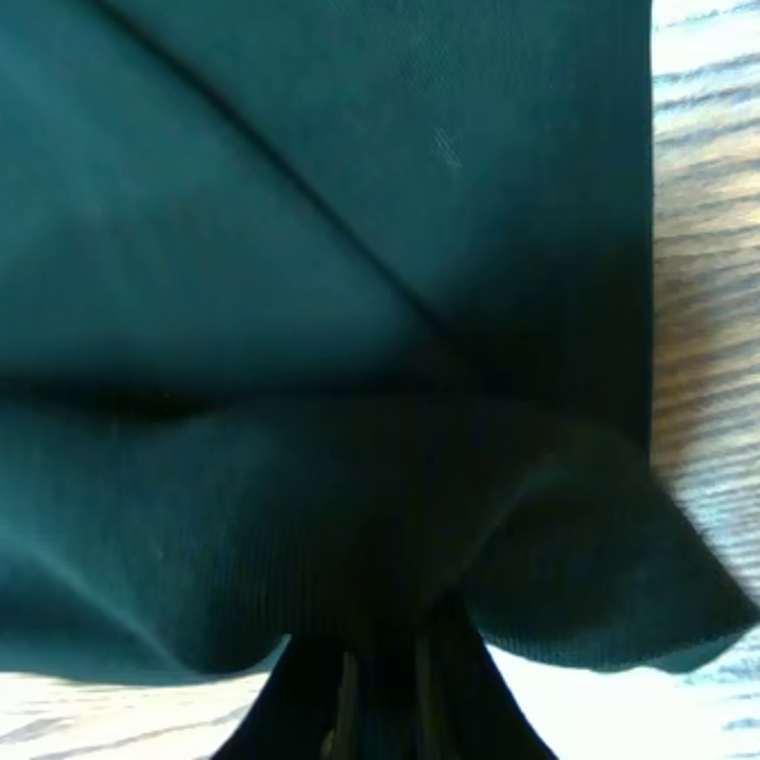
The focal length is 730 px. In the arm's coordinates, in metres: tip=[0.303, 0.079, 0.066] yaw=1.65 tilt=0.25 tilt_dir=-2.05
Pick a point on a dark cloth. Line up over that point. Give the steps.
Dark cloth: at (161, 226)
Where the gripper would land: (452, 423)
Error right in the image: about -0.068 m
Error up in the image: about 0.040 m
Image right, in the arm's axes = (cos(yaw), sin(yaw)) = (cos(1.65), sin(1.65)) = (-0.079, 0.997)
Image up, in the arm's axes = (-sin(yaw), cos(yaw)) = (-0.997, -0.079)
Move = error right * image right + error up * image up = -0.068 * (-0.079, 0.997) + 0.040 * (-0.997, -0.079) = (-0.035, -0.071) m
Target = tip + move = (0.303, 0.079) + (-0.035, -0.071) = (0.268, 0.008) m
Length of the move = sqrt((-0.035)^2 + (-0.071)^2) = 0.079 m
Lined up before moving (within 0.02 m)? 0.079 >= 0.02, so no
